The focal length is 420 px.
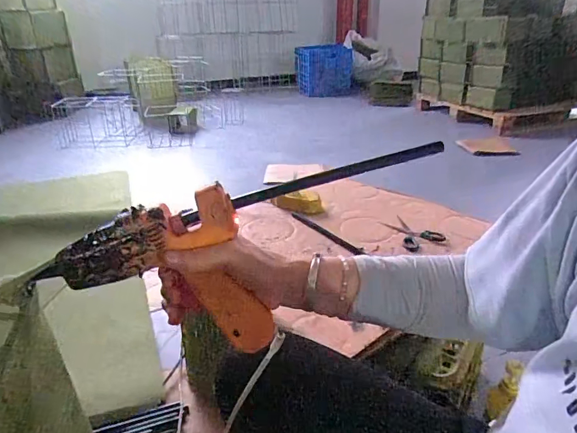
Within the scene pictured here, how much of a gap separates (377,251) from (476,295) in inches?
18.48

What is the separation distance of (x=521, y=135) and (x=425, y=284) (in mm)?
2409

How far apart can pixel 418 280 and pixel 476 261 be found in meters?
0.057

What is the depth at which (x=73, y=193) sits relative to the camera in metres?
1.777

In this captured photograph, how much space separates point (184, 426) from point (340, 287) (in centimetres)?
65.2

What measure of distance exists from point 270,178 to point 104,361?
1366 mm

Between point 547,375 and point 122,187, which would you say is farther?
point 122,187

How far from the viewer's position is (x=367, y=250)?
0.847 meters

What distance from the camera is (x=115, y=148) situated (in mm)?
2727

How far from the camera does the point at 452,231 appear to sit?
2.978ft

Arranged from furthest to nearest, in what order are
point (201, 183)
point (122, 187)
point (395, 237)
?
point (201, 183)
point (122, 187)
point (395, 237)

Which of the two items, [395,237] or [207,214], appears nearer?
[207,214]

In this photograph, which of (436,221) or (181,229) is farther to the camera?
(436,221)

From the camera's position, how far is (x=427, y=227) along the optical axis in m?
0.940

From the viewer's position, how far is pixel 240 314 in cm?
38.5

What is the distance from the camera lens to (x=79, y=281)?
361 mm

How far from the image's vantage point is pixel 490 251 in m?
0.365

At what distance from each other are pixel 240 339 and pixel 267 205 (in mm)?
665

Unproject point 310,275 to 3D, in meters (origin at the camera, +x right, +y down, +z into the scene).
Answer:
(0.021, 0.055, 0.392)

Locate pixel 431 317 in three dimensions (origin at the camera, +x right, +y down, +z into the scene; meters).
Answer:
(0.141, 0.099, 0.409)

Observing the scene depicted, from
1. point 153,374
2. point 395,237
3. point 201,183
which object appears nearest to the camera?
point 395,237

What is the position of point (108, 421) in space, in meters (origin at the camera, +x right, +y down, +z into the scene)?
(-0.365, 0.416, 0.843)

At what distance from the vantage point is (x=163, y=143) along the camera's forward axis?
254.2cm
